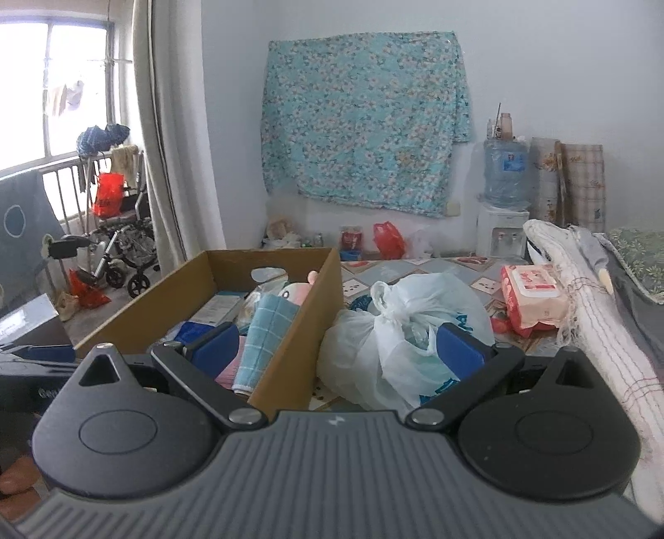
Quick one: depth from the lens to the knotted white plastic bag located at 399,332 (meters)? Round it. 0.30
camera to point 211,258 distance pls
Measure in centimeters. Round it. 66
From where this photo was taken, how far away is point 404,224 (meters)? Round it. 2.00
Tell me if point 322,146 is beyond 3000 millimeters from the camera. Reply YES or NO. NO
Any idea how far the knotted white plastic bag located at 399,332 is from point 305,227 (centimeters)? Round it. 199
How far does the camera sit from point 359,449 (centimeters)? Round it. 5
